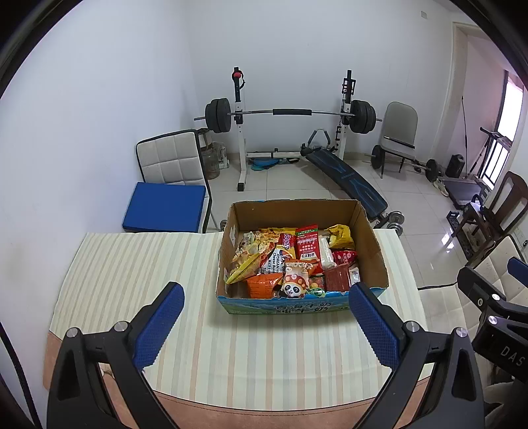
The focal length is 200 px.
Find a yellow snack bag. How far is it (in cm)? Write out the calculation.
Pixel: (340, 233)
Endpoints: (329, 240), (351, 236)
Apparent span = √((351 − 329)² + (240 − 236)²) = 22 px
Actual span ≈ 5.6 cm
Depth = focal length × actual span / apparent span = 200 × 5.6 / 22 = 50.9 cm
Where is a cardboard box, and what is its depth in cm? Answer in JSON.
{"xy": [246, 216], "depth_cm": 52.3}
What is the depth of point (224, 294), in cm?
38.2
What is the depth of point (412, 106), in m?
1.515
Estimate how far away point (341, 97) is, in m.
1.615
